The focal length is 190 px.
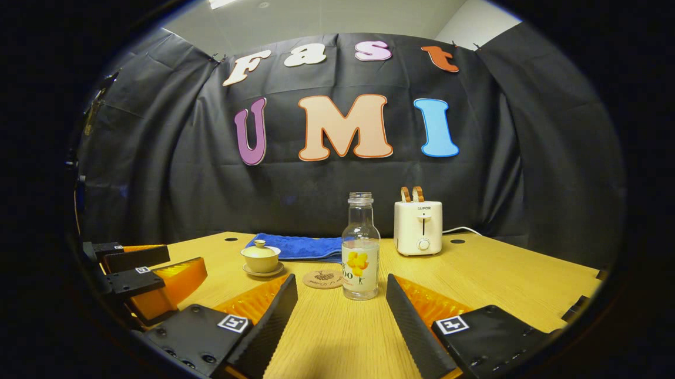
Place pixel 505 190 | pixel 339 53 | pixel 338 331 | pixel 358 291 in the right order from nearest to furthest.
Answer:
pixel 338 331, pixel 358 291, pixel 505 190, pixel 339 53

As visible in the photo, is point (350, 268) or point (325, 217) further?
point (325, 217)

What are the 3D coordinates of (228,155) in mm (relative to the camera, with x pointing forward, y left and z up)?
(816, 545, 198)

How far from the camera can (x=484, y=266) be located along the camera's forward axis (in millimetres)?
311

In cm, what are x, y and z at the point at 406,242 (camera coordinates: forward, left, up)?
(47.8, -19.2, -16.6)

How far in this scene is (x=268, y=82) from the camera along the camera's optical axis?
2.594ft

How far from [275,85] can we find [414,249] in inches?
39.49

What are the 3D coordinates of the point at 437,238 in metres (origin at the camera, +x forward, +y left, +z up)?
(0.447, -0.275, -0.152)

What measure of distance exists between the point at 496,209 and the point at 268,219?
1.017 meters

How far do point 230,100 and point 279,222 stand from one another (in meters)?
0.821

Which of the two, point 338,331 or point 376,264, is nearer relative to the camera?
point 338,331

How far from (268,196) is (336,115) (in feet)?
1.569

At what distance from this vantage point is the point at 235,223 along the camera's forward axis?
818mm

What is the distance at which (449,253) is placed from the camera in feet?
1.476

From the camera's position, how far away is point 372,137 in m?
0.701

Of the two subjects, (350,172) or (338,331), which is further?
(350,172)

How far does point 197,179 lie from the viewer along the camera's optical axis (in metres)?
0.858

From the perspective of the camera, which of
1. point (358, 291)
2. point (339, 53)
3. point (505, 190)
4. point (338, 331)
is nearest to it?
point (338, 331)

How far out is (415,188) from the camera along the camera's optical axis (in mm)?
572

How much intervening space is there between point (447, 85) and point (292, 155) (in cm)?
82.5

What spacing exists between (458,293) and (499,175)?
65.8 cm

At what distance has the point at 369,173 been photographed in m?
0.709

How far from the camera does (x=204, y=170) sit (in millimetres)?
847
